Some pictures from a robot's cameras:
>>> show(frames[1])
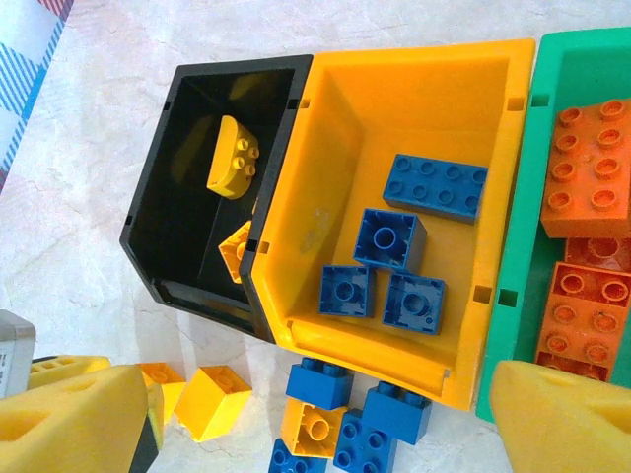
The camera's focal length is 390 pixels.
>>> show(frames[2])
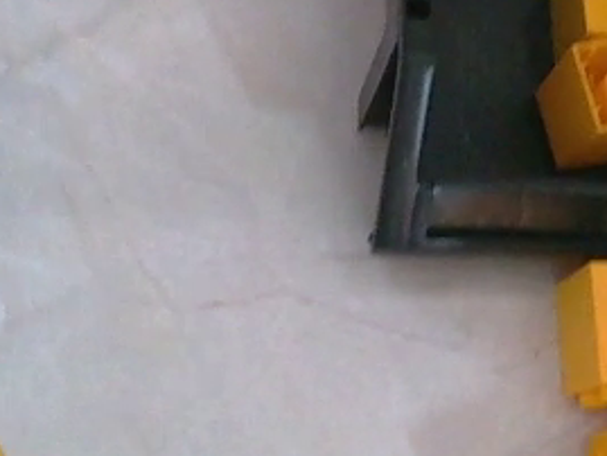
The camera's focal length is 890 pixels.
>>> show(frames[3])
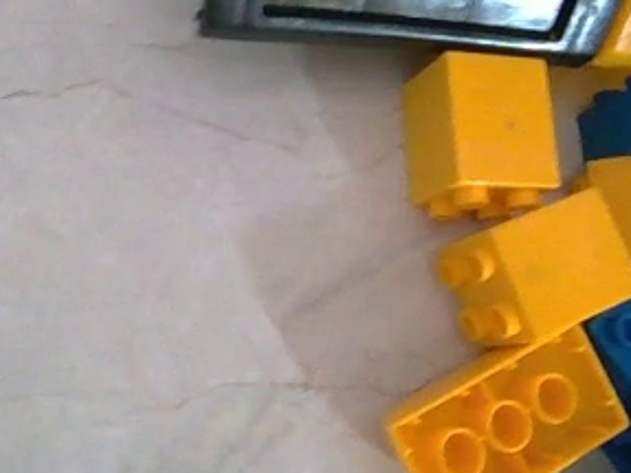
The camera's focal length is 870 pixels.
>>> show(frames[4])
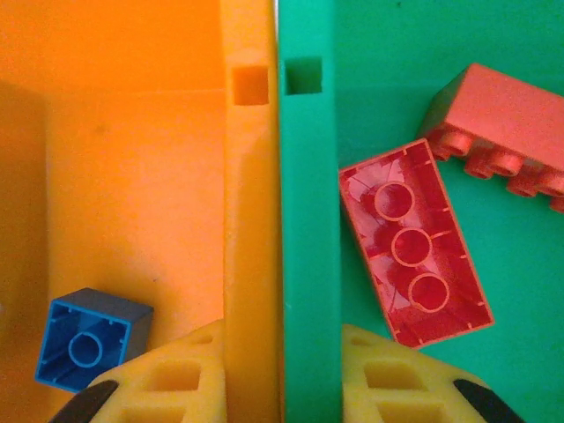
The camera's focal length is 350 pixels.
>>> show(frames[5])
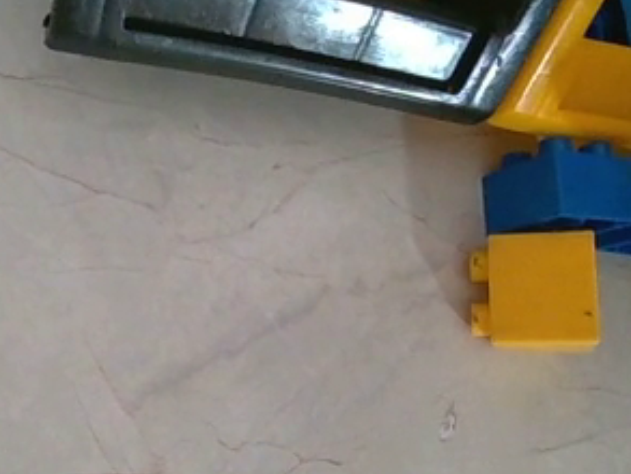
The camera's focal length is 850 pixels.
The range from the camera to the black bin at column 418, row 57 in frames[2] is 24 centimeters.
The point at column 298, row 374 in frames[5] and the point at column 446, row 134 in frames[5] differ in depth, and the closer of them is the point at column 298, row 374 in frames[5].
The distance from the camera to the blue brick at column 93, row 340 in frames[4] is 15 centimeters.
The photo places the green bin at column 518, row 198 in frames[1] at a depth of 16 centimeters.
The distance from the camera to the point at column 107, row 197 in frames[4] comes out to 16 centimeters.
